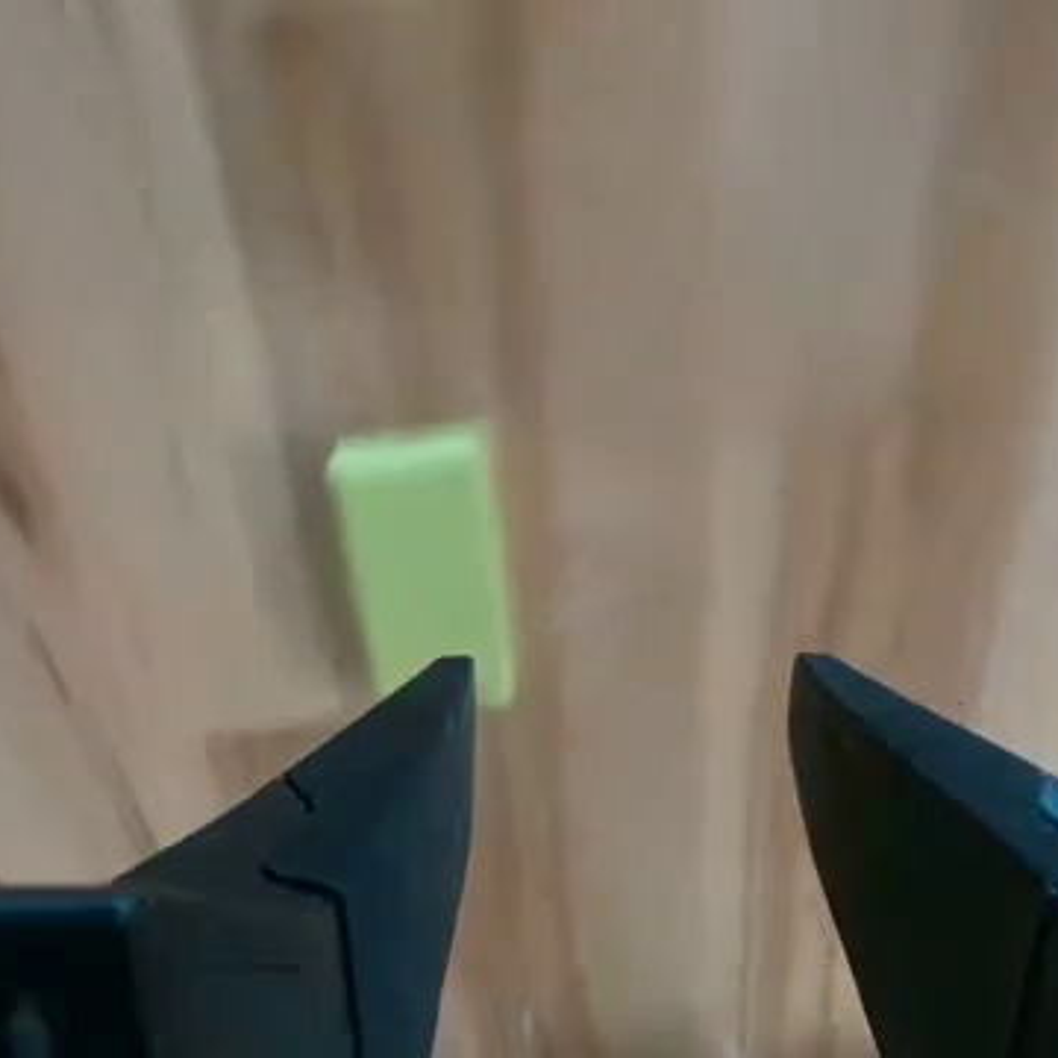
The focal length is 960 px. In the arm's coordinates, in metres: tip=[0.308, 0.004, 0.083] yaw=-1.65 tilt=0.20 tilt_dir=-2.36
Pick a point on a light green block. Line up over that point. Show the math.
Light green block: pixel (407, 480)
Where the gripper would land: (532, 400)
Gap right in the image: about -0.026 m
Gap up in the image: about -0.010 m
Image right, in the arm's axes = (cos(yaw), sin(yaw)) = (cos(-1.65), sin(-1.65)) = (-0.079, -0.997)
Image up, in the arm's axes = (-sin(yaw), cos(yaw)) = (0.997, -0.079)
Move = gap right * image right + gap up * image up = -0.026 * (-0.079, -0.997) + (-0.010) * (0.997, -0.079) = (-0.008, 0.027) m
Goal = tip + move = (0.308, 0.004) + (-0.008, 0.027) = (0.300, 0.031) m
Length of the move = sqrt((-0.008)^2 + 0.027^2) = 0.028 m
Lined up already (within 0.02 m)? 0.028 >= 0.02, so no
